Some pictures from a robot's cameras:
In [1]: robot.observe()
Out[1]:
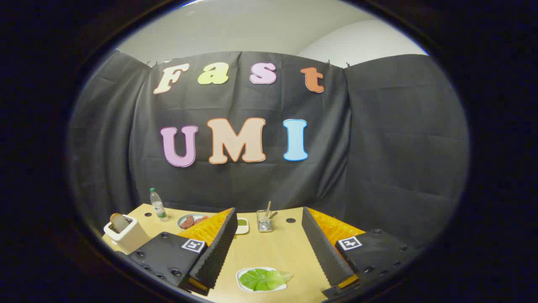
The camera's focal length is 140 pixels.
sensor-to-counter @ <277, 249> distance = 446 millimeters.
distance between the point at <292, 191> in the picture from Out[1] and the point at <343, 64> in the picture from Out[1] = 1460 millimeters.
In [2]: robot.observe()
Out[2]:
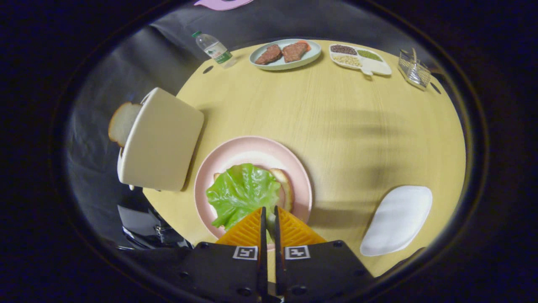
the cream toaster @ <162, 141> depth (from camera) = 203 millimeters.
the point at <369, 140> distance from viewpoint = 179 millimeters.
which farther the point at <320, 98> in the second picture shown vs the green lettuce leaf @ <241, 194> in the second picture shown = The point at <320, 98> in the second picture shown.
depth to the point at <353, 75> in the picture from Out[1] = 857 millimeters.
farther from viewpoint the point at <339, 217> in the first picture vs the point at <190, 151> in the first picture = The point at <339, 217> in the first picture.
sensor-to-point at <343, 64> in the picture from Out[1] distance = 944 millimeters.
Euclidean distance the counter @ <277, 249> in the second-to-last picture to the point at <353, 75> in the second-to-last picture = 1506 millimeters.
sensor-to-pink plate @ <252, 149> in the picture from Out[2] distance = 229 millimeters.
